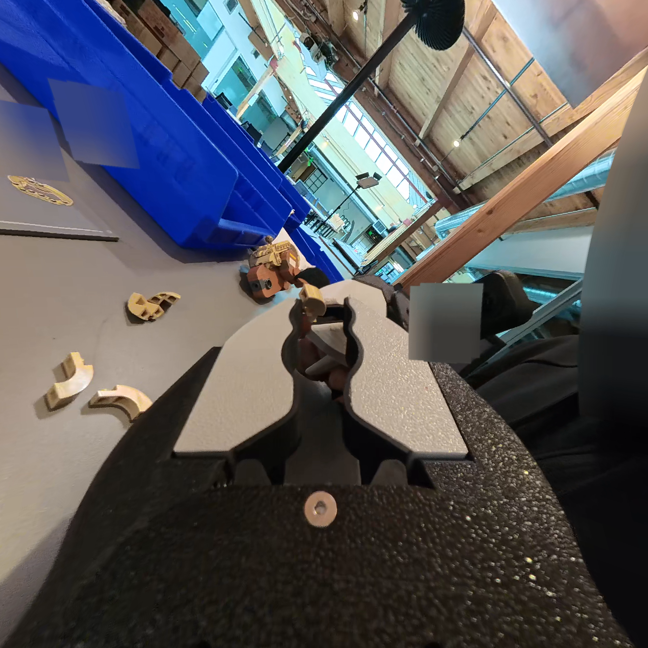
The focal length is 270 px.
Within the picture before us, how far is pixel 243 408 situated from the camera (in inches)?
2.83

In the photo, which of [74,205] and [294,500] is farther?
[74,205]

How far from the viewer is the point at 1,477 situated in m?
0.094

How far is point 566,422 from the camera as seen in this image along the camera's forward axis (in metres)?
0.244

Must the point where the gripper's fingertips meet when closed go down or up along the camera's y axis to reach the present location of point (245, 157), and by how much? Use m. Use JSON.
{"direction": "up", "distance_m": 0.258}

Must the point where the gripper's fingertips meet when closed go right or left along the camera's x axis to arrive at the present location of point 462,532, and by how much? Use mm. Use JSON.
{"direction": "right", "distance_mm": 24}

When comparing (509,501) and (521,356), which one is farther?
(521,356)

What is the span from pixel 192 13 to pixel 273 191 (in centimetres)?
716.6

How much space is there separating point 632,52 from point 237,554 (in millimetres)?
2645

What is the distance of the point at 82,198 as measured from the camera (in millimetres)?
225

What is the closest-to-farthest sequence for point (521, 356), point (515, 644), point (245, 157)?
point (515, 644), point (521, 356), point (245, 157)

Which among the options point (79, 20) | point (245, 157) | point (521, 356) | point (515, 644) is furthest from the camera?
point (245, 157)

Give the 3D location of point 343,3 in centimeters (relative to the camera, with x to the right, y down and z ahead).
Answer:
(30.5, -502.3, 426.6)

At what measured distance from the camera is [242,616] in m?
0.038

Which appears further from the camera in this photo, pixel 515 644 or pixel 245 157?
pixel 245 157

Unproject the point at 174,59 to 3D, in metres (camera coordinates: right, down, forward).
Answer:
(-1.093, -1.931, 1.986)

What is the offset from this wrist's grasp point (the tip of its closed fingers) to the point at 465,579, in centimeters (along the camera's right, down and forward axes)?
(2.2, 5.0, -10.2)

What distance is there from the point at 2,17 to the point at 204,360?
0.427m

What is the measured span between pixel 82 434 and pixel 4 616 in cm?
5.6

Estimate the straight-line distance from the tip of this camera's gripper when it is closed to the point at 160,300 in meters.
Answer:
0.137

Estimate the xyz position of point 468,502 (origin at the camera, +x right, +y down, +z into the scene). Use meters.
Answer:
(0.029, 0.035, 0.054)

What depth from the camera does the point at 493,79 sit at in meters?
3.253

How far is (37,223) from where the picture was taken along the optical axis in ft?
0.557

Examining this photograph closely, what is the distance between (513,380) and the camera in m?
0.313

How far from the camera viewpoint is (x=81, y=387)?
0.123 metres

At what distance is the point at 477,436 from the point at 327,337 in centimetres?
9.7
